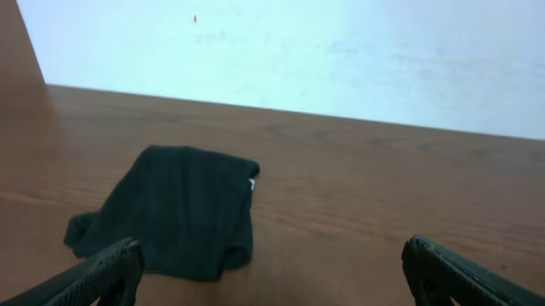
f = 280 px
The lateral offset of the dark fabric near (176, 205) from the gripper fingertips is 104 millimeters left.
Looking through the camera, the dark fabric is about 296 millimeters away.
